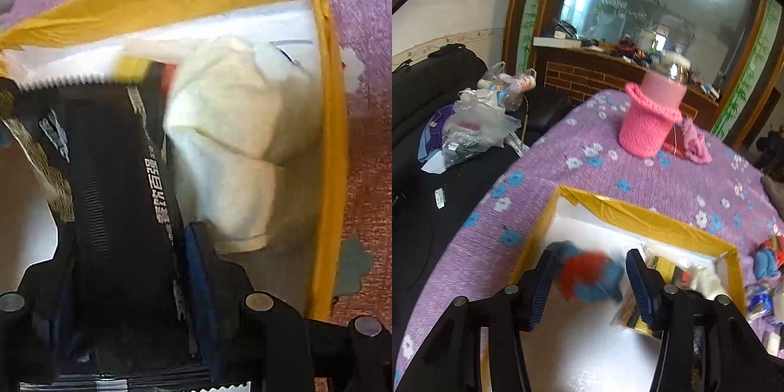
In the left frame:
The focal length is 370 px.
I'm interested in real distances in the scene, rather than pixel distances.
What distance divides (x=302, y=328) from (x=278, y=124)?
6.9 cm

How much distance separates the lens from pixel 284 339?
73 millimetres

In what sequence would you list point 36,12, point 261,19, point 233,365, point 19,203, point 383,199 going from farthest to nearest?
point 36,12 > point 19,203 > point 261,19 > point 383,199 > point 233,365

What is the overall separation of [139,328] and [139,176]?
0.051 m

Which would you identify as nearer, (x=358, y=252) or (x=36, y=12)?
(x=358, y=252)

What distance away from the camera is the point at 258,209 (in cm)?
11.7

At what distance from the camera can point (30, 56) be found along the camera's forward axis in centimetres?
22.1

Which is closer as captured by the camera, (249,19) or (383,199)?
(383,199)

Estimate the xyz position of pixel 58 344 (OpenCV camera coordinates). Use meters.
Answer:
(-0.029, 0.034, 0.074)

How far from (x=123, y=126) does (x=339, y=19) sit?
0.112 m

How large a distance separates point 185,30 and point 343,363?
168mm

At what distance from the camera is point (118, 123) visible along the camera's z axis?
13.1 cm

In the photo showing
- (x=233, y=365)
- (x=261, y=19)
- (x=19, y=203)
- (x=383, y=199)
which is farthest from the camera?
(x=19, y=203)

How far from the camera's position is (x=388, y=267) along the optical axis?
12.1 cm

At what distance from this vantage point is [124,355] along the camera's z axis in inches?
3.59

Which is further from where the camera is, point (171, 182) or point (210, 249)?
point (171, 182)

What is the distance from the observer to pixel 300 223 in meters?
0.132

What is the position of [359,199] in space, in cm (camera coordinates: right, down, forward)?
(6.3, 0.3, 13.2)

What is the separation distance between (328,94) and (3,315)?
0.358 ft

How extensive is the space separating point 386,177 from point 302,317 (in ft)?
0.250

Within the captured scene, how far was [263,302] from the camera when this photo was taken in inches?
3.31

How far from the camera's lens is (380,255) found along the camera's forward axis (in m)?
0.124

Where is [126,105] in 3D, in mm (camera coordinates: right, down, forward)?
(-26, -34, 135)
